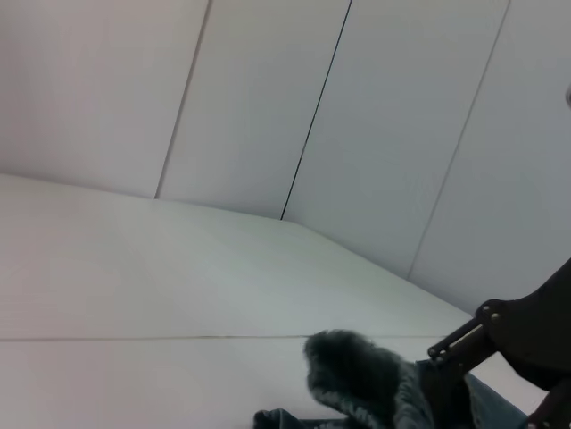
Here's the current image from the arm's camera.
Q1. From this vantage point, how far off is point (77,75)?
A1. ~0.932m

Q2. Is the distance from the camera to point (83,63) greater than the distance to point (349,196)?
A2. No

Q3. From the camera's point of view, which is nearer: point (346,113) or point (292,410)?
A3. Point (292,410)

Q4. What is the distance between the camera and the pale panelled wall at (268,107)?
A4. ~1.198m

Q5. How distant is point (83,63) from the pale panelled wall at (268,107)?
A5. ~0.409m

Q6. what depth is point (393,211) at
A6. ~1.146m

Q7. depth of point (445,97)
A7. ~1.091m

